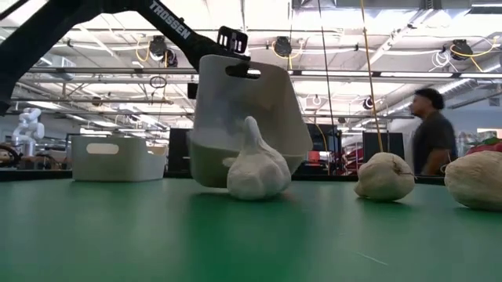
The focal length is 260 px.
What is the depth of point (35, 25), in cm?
41.7
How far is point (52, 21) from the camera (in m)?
0.43
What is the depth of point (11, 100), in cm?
42.0
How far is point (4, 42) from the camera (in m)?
0.40
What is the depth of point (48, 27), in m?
0.42
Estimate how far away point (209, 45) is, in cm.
53.7
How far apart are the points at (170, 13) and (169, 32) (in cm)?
3.7
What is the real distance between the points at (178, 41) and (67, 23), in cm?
19.1
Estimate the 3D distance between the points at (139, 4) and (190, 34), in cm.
10.6
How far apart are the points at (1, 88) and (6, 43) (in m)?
0.07
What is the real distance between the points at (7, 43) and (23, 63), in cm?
3.3
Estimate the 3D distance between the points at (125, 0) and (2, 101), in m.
0.28
